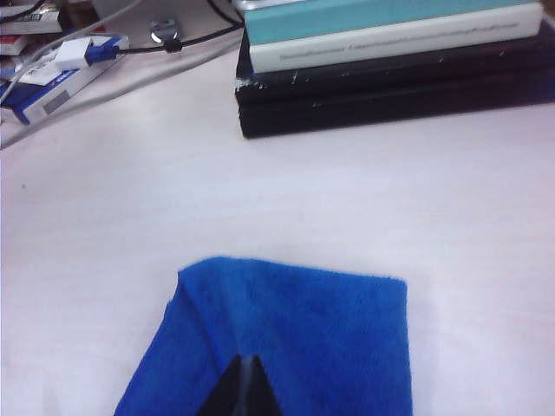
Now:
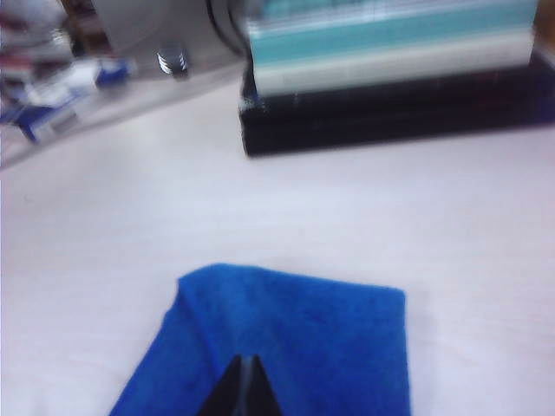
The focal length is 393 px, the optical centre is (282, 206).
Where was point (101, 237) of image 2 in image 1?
[100, 225]
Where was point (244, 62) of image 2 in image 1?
[241, 35]
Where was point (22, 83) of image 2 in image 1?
[10, 59]
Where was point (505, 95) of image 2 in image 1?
[511, 69]
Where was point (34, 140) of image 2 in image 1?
[25, 120]
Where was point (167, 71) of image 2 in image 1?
[160, 45]
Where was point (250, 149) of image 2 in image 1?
[247, 130]
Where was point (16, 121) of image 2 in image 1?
[5, 100]
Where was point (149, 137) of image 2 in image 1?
[143, 116]
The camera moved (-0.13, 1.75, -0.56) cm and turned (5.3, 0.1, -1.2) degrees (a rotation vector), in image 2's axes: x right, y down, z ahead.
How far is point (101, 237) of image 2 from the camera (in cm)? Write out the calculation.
In image 1: (100, 225)
Lens distortion: small
Without the rotation = (100, 225) rotated by (-5.3, -0.1, 1.2) degrees = (97, 258)
Parallax in y = 258 - 237 = 21 px
Pixels from centre = 258 - 206 = 52 px
Depth = (focal length * move down - pixels from centre * move ahead) / parallax = (393 * 1.75 - 52 * (-0.56)) / 21 = (687.75 - (-29.12)) / 21 = 716.87 / 21 = 34.1 cm
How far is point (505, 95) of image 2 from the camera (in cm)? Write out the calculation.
In image 1: (511, 69)
Lens distortion: small
Without the rotation = (511, 69) rotated by (-5.3, -0.1, 1.2) degrees = (506, 113)
Parallax in y = 113 - 95 = 18 px
Pixels from centre = 113 - 206 = -93 px
Depth = (focal length * move down - pixels from centre * move ahead) / parallax = (393 * 1.75 - (-93) * (-0.56)) / 18 = (687.75 - 52.08) / 18 = 635.67 / 18 = 35.3 cm
